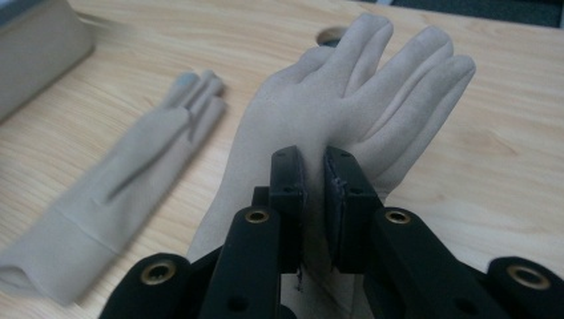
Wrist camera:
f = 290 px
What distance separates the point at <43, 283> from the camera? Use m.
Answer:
0.214m
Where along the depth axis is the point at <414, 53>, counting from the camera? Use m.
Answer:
0.112m
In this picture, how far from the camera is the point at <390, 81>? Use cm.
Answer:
11.3cm
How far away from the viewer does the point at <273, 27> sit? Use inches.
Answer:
14.5in
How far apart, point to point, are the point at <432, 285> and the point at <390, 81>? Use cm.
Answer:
8.4cm
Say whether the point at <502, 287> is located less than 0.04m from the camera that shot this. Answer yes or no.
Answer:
no
